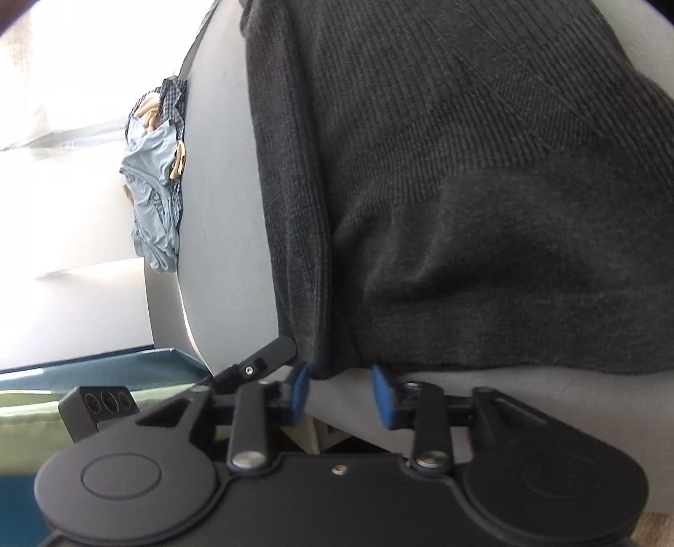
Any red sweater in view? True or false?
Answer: false
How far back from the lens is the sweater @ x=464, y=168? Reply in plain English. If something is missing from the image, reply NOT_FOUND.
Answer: Somewhere near 9.9 cm.
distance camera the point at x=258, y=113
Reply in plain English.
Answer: Roughly 19.4 cm.
